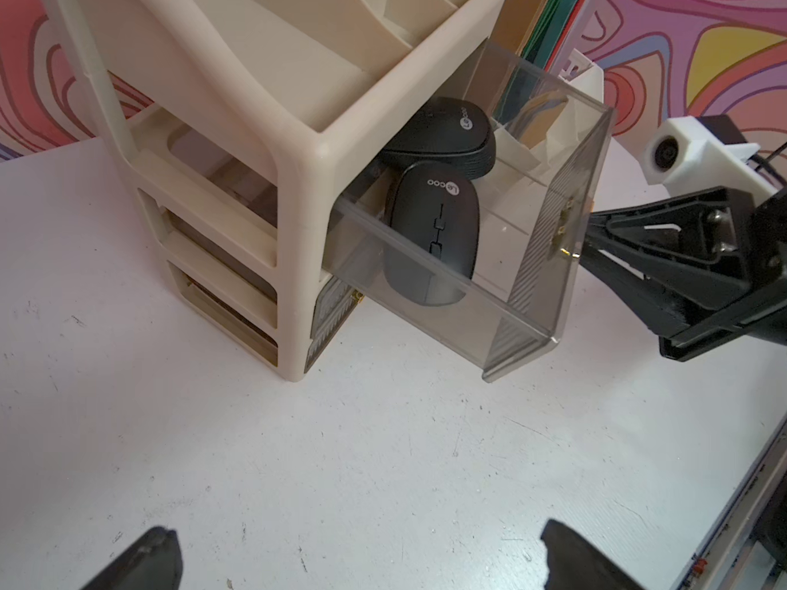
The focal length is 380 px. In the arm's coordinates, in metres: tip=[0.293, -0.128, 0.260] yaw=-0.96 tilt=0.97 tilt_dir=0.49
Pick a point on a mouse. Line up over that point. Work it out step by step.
Mouse: at (432, 210)
Going straight down, the gripper lands at: (303, 551)
Gap right in the image ≈ 0.057 m
Gap up in the image ≈ 0.167 m
Image right, in the arm's axes = (cos(yaw), sin(yaw)) = (cos(-0.96), sin(-0.96)) = (0.574, -0.819)
Image up, in the arm's axes = (-sin(yaw), cos(yaw)) = (0.819, 0.574)
Move = gap right × image right + gap up × image up = 0.057 × (0.574, -0.819) + 0.167 × (0.819, 0.574) = (0.169, 0.049) m
Goal = tip + move = (0.293, -0.128) + (0.169, 0.049) = (0.462, -0.079) m
Length of the move = √(0.169² + 0.049²) = 0.176 m
Already lined up (within 0.02 m)? 0.176 ≥ 0.02, so no
